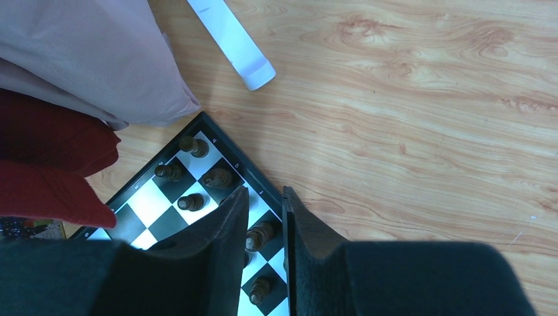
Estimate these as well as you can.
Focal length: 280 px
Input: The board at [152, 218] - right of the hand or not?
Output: no
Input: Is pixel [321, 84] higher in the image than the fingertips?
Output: yes
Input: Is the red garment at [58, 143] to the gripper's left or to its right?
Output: left
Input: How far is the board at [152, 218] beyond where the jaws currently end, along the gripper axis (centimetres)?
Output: 4.1 centimetres
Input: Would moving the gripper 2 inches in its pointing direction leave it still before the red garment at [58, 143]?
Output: no
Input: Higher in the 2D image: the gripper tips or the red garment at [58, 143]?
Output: the red garment at [58, 143]
